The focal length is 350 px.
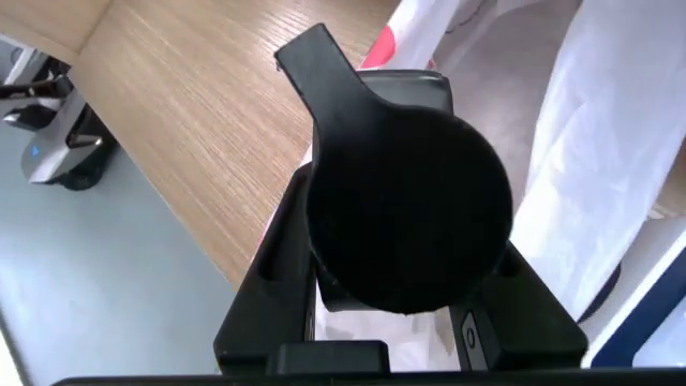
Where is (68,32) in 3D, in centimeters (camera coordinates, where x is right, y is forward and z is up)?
(-35.9, 45.5, 20.7)

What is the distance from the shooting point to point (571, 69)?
0.490ft

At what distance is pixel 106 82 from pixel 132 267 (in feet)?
3.840

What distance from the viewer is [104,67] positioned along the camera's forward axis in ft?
1.433

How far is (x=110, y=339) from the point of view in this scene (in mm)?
1324

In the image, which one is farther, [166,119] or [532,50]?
[166,119]

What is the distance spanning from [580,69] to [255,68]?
10.42 inches

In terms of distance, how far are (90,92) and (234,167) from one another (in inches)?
10.85

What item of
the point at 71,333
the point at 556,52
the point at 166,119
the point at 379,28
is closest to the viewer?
the point at 556,52

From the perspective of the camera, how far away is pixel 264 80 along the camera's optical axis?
32.0 centimetres

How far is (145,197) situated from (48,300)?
2.160ft

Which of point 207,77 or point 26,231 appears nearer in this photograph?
point 207,77

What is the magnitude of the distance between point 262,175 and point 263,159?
14mm

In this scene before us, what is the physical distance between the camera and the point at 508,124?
21.5 cm

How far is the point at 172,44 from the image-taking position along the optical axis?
1.276 ft

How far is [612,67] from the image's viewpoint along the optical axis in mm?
140

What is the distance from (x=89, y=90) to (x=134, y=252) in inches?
44.81

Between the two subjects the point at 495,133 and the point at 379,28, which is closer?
the point at 495,133

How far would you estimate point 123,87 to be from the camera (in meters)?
0.408

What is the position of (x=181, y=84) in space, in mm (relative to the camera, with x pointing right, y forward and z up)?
(-168, 367, 112)

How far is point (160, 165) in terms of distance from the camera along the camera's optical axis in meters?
0.351

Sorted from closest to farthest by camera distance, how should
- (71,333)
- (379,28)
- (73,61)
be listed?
(379,28) < (73,61) < (71,333)

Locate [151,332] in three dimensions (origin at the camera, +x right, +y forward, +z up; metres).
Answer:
(-0.688, 1.256, -0.517)
